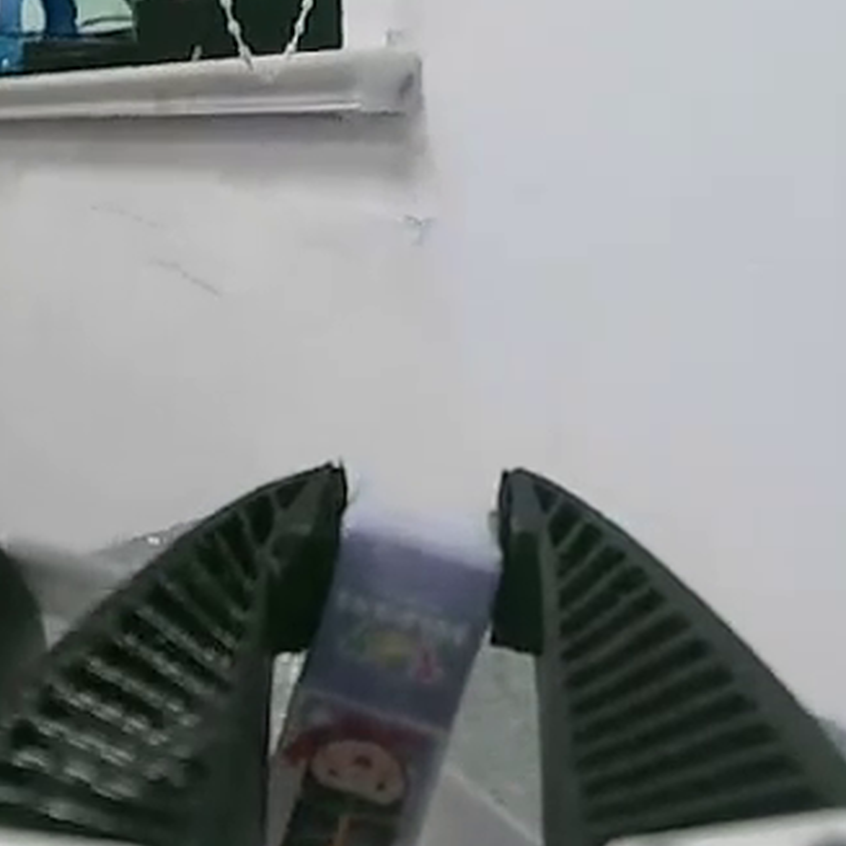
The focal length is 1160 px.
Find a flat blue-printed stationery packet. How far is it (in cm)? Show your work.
Pixel: (379, 645)
Edge pixels: (299, 679), (452, 727)
Span in pixels = sqrt((452 - 299)^2 + (727 - 679)^2) = 160 px
Actual span: about 1.7 cm
Distance from the camera = focal length * actual span / span in pixels = 1160 * 1.7 / 160 = 12.3 cm
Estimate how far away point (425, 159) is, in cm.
56.7
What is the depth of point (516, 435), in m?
0.544
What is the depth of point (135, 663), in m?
0.092
